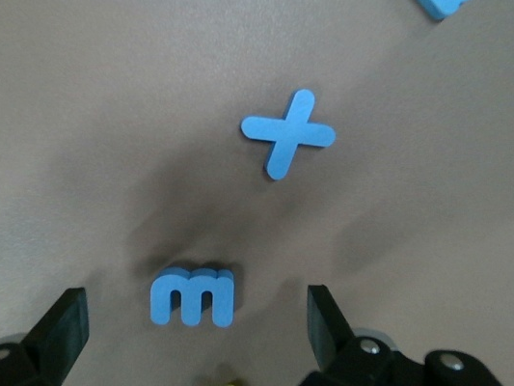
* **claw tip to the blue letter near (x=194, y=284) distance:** 0.5 centimetres
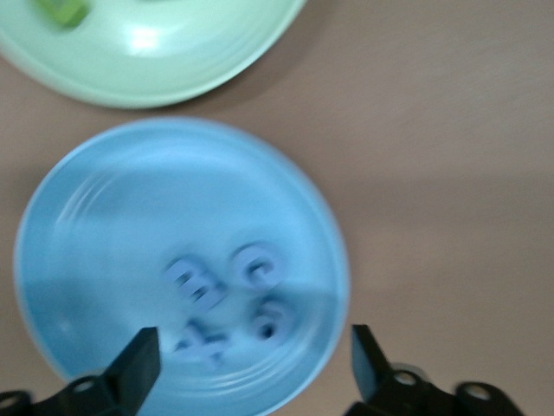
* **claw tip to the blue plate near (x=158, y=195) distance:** 10.7 centimetres
